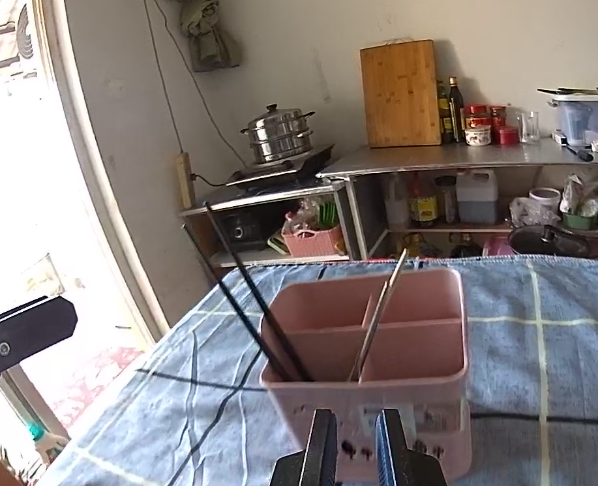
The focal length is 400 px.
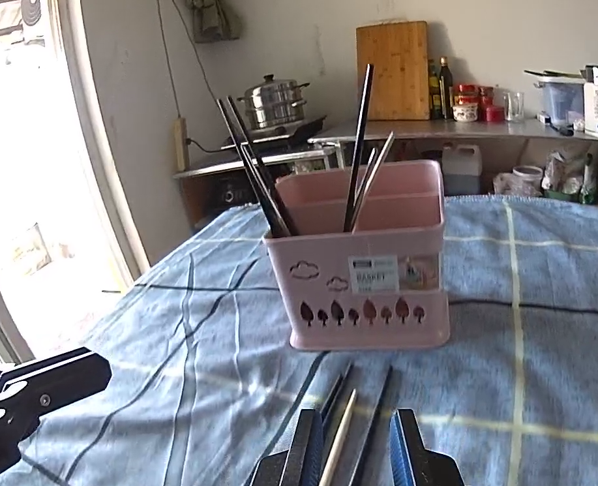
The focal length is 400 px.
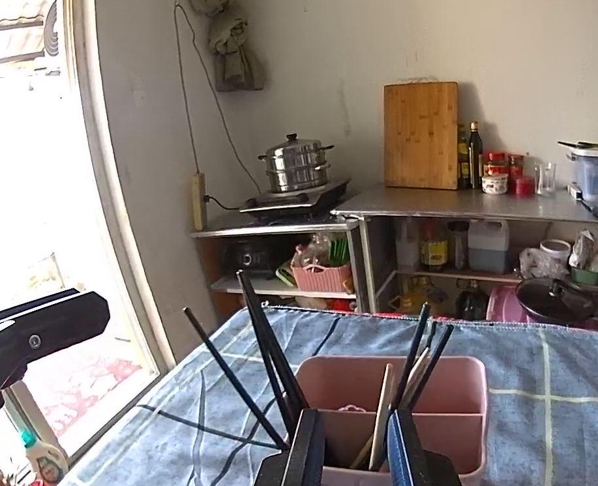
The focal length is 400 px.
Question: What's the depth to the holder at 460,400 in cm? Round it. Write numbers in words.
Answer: twenty-eight centimetres

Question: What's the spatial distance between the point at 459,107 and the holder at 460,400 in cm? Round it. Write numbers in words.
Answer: one hundred forty-five centimetres

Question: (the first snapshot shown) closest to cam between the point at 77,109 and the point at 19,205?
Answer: the point at 77,109

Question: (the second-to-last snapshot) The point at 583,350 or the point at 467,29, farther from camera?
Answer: the point at 467,29

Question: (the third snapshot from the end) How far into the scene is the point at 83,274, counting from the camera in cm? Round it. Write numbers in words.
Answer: three hundred thirty-one centimetres

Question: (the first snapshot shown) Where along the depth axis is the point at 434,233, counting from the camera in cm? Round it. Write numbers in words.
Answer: one hundred sixty-two centimetres

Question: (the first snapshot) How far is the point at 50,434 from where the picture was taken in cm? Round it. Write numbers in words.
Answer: one hundred six centimetres

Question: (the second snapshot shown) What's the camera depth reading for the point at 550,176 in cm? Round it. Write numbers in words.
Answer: one hundred thirty-three centimetres

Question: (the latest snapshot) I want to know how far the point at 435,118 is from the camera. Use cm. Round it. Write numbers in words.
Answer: one hundred forty-seven centimetres

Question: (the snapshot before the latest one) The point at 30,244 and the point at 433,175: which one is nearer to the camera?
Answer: the point at 433,175

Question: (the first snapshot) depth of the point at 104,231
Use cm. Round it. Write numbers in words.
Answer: one hundred forty-five centimetres

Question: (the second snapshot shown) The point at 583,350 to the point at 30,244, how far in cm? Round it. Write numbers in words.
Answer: four hundred fifty-three centimetres

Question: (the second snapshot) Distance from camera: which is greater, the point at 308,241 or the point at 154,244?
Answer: the point at 154,244

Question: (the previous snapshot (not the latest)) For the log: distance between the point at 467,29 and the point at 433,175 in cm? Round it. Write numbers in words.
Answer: one hundred forty-five centimetres

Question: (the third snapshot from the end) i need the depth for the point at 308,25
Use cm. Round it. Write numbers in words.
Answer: one hundred sixty-one centimetres

